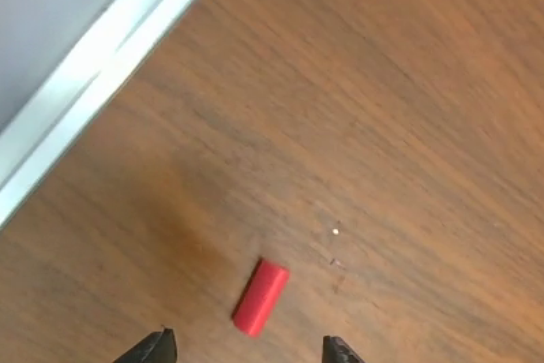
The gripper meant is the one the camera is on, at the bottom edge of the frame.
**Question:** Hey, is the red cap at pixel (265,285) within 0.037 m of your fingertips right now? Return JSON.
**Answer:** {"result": false}

